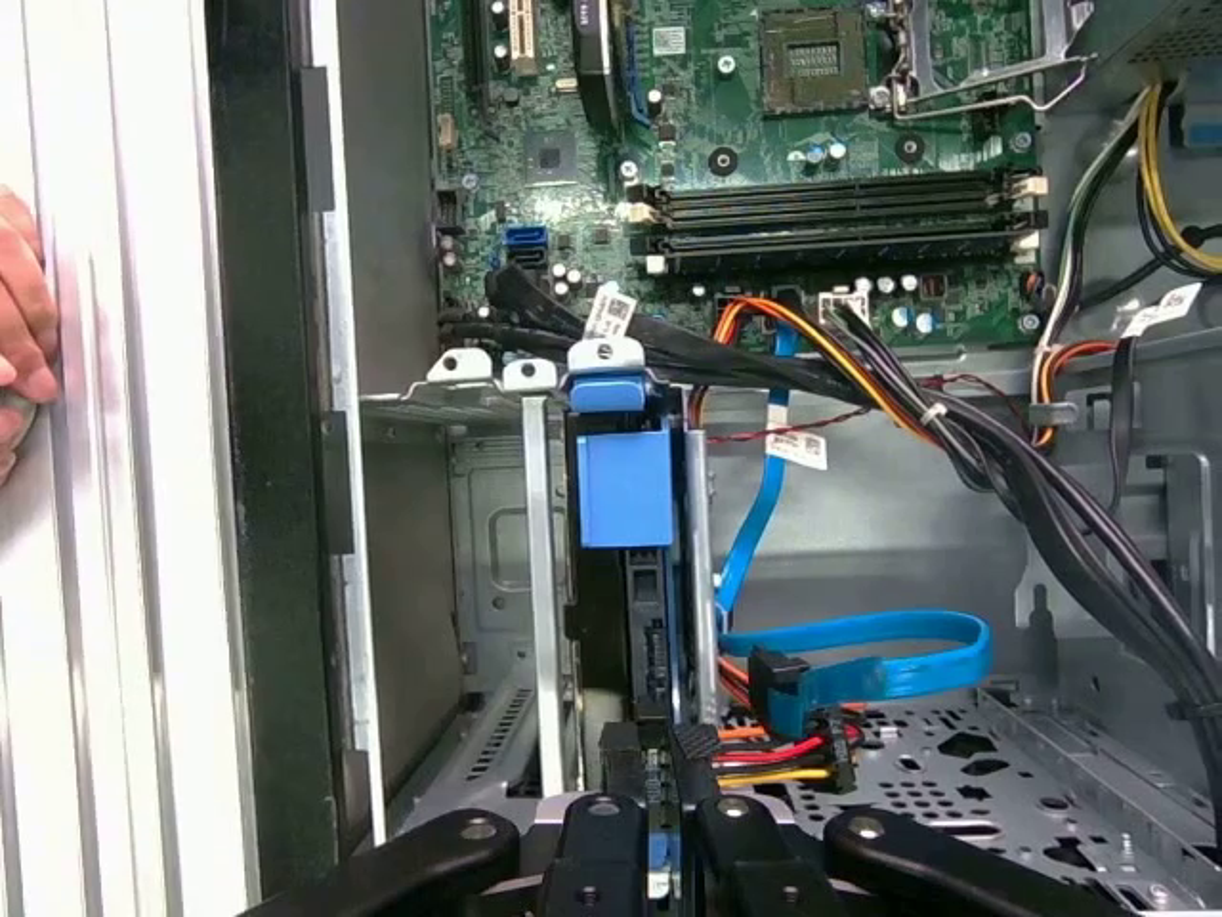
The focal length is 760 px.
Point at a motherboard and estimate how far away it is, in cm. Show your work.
Position in the image: (764, 115)
Endpoints: (436, 173), (1037, 173)
Apparent size = 1037 - 436 = 601 px
Physical size: about 24.0 cm
Depth = focal length * physical size / apparent size = 760 * 24.0 / 601 = 30.3 cm
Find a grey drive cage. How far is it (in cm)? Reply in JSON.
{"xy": [487, 575], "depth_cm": 33.5}
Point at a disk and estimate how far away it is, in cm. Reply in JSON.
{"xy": [625, 488], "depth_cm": 17.5}
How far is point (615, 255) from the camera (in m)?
0.313
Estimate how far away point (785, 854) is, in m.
0.098
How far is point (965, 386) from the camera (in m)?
0.312
